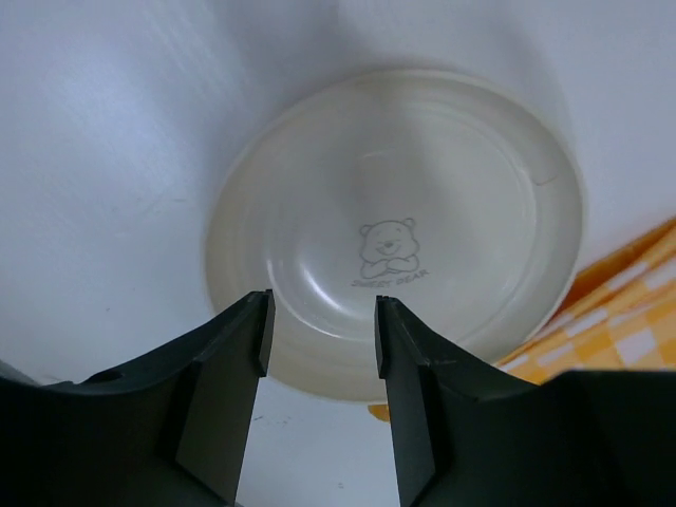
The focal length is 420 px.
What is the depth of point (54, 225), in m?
0.21
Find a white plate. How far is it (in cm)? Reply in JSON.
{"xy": [412, 185], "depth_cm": 21.7}
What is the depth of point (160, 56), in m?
0.17
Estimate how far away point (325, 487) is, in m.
0.36
